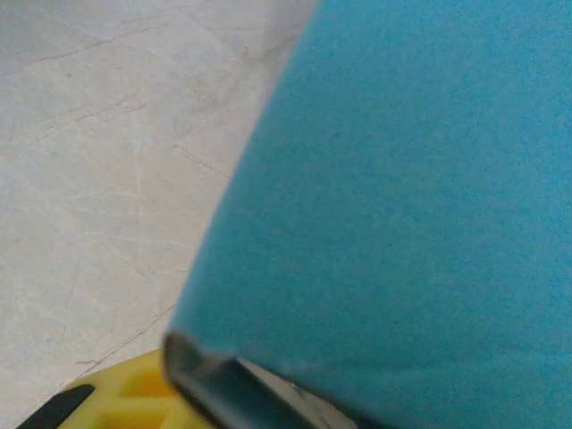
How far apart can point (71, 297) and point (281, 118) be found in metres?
0.12

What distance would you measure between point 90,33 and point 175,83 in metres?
0.04

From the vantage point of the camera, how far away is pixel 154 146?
0.15m

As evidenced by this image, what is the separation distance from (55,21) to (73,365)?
14.9cm

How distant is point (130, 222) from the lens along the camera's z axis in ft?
0.47

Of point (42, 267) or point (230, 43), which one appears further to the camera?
point (230, 43)

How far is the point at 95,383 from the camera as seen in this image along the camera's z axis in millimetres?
66

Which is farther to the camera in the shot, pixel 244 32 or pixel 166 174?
pixel 244 32

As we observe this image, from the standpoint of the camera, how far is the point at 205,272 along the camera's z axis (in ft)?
0.47

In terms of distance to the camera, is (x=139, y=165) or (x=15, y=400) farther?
(x=139, y=165)

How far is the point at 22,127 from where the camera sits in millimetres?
142

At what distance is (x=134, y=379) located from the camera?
0.07 metres

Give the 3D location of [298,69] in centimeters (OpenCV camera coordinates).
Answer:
(0.9, -7.6, 18.1)

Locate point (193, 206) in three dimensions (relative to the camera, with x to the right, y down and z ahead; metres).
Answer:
(-0.038, -0.004, 0.152)

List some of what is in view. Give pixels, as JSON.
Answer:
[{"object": "blue panel", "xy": [402, 197]}]

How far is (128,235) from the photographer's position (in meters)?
0.14

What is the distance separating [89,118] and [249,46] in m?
0.09

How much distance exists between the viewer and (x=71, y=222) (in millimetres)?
137
